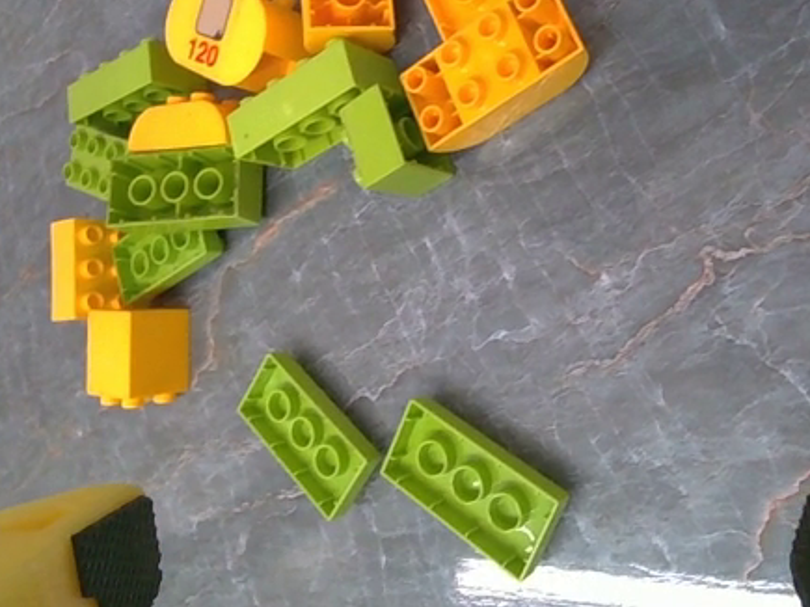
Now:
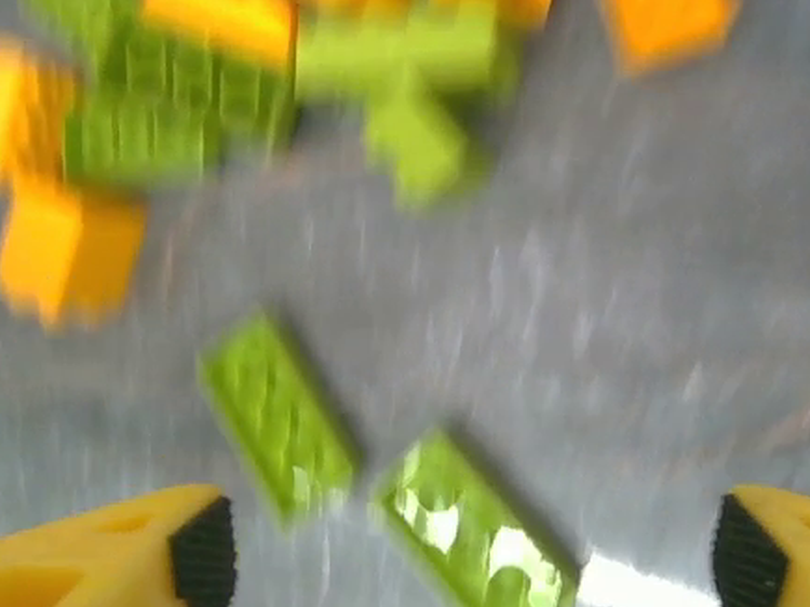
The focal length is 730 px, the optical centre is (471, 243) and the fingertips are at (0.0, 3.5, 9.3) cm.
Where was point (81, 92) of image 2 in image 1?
[121, 239]
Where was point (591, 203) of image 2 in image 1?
[482, 166]
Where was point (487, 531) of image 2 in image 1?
[483, 469]
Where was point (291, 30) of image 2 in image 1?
[223, 123]
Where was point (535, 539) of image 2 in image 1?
[519, 464]
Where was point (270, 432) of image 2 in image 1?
[307, 446]
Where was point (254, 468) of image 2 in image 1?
[303, 480]
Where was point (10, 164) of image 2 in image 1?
[81, 308]
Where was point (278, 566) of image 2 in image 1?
[346, 563]
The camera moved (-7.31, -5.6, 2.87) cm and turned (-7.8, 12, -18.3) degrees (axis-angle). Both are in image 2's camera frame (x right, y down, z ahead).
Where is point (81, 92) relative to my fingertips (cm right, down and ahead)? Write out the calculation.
Same point in image 1: (121, 239)
Lens distortion: small
Corrected for the turn = (121, 239) rotated by (7.8, -12, 18.3) degrees = (-59, -22)
Parallax in x = -59 − 81 = -140 px
Pixels from centre = -59 − 471 = -530 px
Depth = (focal length × move right − pixels from centre × move ahead) ÷ parallax = (730 × (-7.31) − (-530) × 2.87) ÷ (-140) = (-5336.3 − (-1521.1)) ÷ (-140) = -3815.2 ÷ (-140) = 27.3 cm
Right of the camera = (x − centre x) × depth ÷ focal length = (81 − 471) × 27.3 ÷ 730 = -14.6 cm
Down from the camera = (y − centre y) × depth ÷ focal length = (92 − 243) × 27.3 ÷ 730 = -5.6 cm
From the fingertips = (right, down, depth) − fingertips = (-14.6, -5.6, 27.3) − (0.0, 3.5, 9.3) = (-14.6, -9.1, 18.0) cm
Between the fingers? no
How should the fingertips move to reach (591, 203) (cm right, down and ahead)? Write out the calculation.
Same point in image 1: (482, 166)
Lens distortion: small
Corrected for the turn = (482, 166) rotated by (7.8, -12, 18.3) degrees = (369, 46)
Parallax in x = 369 − 591 = -222 px
Pixels from centre = 369 − 471 = -102 px
Depth = (focal length × move right − pixels from centre × move ahead) ÷ parallax = (730 × (-7.31) − (-102) × 2.87) ÷ (-222) = (-5336.3 − (-292.74)) ÷ (-222) = -5043.56 ÷ (-222) = 22.7 cm
Right of the camera = (x − centre x) × depth ÷ focal length = (591 − 471) × 22.7 ÷ 730 = 3.7 cm
Down from the camera = (y − centre y) × depth ÷ focal length = (203 − 243) × 22.7 ÷ 730 = -1.2 cm
From the fingertips = (right, down, depth) − fingertips = (3.7, -1.2, 22.7) − (0.0, 3.5, 9.3) = (3.7, -4.7, 13.4) cm
Between the fingers? no
